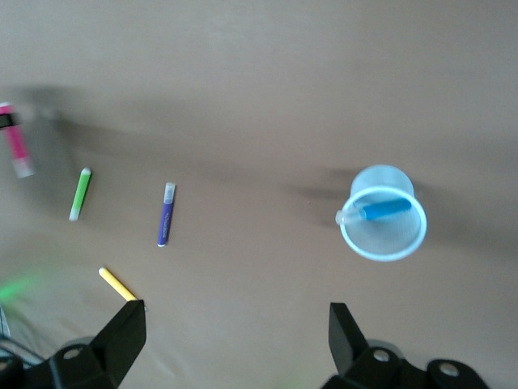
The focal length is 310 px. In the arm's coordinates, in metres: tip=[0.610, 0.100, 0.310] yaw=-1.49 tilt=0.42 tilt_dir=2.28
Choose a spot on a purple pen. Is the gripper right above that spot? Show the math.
Purple pen: at (170, 186)
Spot straight below the gripper: (325, 164)
Gap right in the image ≈ -0.259 m
Gap up in the image ≈ -0.057 m
Image right, in the arm's axes = (cos(yaw), sin(yaw)) = (cos(-1.49), sin(-1.49)) = (0.081, -0.997)
Image up, in the arm's axes = (-sin(yaw), cos(yaw)) = (0.997, 0.081)
Move = gap right × image right + gap up × image up = -0.259 × (0.081, -0.997) + (-0.057) × (0.997, 0.081) = (-0.078, 0.254) m
Target = tip + move = (0.610, 0.100) + (-0.078, 0.254) = (0.532, 0.354) m
Distance to move = √((-0.078)² + 0.254²) = 0.266 m
Lined up (within 0.02 m)? 0.266 ≥ 0.02, so no
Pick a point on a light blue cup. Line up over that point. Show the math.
Light blue cup: at (389, 238)
Spot straight below the gripper: (325, 164)
Gap right in the image ≈ 0.092 m
Gap up in the image ≈ -0.074 m
Image right, in the arm's axes = (cos(yaw), sin(yaw)) = (cos(-1.49), sin(-1.49)) = (0.081, -0.997)
Image up, in the arm's axes = (-sin(yaw), cos(yaw)) = (0.997, 0.081)
Move = gap right × image right + gap up × image up = 0.092 × (0.081, -0.997) + (-0.074) × (0.997, 0.081) = (-0.066, -0.098) m
Target = tip + move = (0.610, 0.100) + (-0.066, -0.098) = (0.544, 0.002) m
Distance to move = √((-0.066)² + (-0.098)²) = 0.118 m
Already lined up (within 0.02 m)? 0.118 ≥ 0.02, so no
